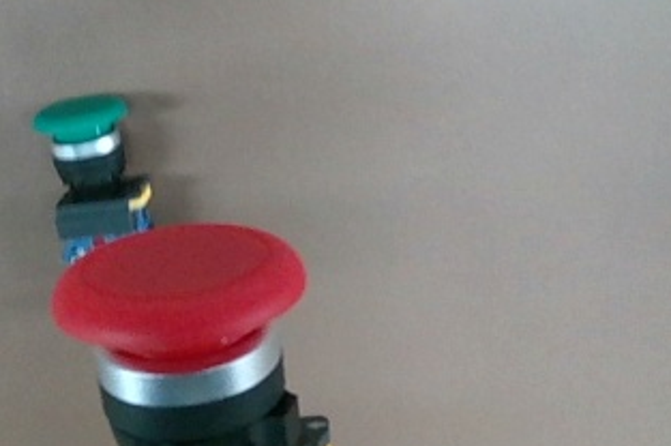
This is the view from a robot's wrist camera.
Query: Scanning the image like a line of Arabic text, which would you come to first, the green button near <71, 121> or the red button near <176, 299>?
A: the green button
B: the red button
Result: B: the red button
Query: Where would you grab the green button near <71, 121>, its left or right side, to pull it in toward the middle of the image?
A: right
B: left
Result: A: right
